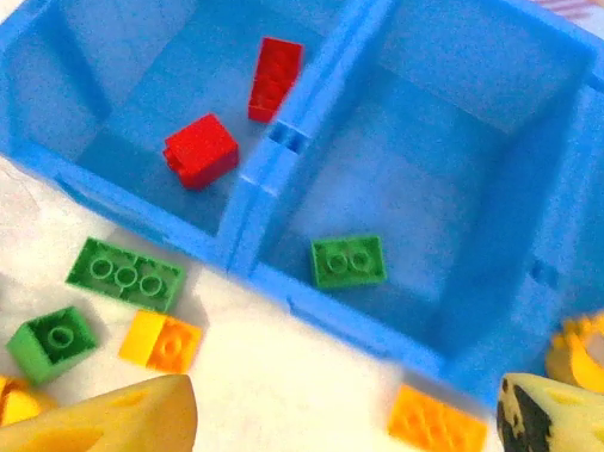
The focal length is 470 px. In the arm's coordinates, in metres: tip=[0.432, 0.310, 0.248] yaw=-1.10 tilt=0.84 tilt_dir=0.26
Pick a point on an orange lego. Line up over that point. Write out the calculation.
Orange lego: at (437, 427)
Where the gripper would land: (266, 397)
Error right in the image ≈ 0.109 m
Error up in the image ≈ -0.019 m
Image right, in the arm's axes = (cos(yaw), sin(yaw)) = (cos(-1.10), sin(-1.10)) = (0.454, -0.891)
Image up, in the arm's axes = (-sin(yaw), cos(yaw)) = (0.891, 0.454)
Move = error right * image right + error up * image up = 0.109 * (0.454, -0.891) + (-0.019) * (0.891, 0.454) = (0.033, -0.106) m
Goal = tip + move = (0.432, 0.310) + (0.033, -0.106) = (0.465, 0.204) m
Distance to move = sqrt(0.033^2 + (-0.106)^2) = 0.111 m
Lined up to begin with (within 0.02 m)? 0.111 >= 0.02, so no
